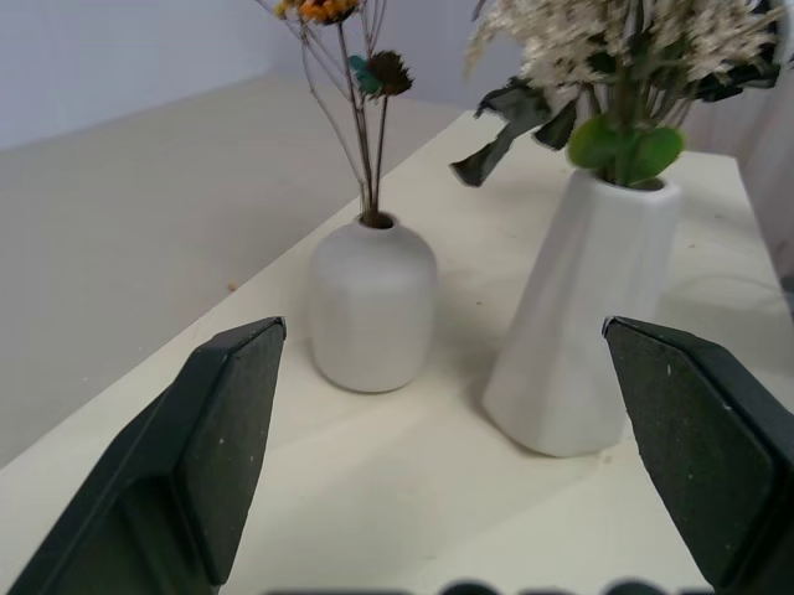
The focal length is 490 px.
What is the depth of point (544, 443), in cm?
25.3
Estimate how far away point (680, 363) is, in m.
0.077
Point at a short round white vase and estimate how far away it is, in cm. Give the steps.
Pixel: (374, 278)
Edges: (309, 300), (434, 307)
Span in pixels = √((434 - 309)² + (307 - 300)²) = 125 px
Real span ≈ 6.9 cm
Distance from the camera = focal length · real span / span in pixels = 490 · 6.9 / 125 = 27.0 cm
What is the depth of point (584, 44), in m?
0.167
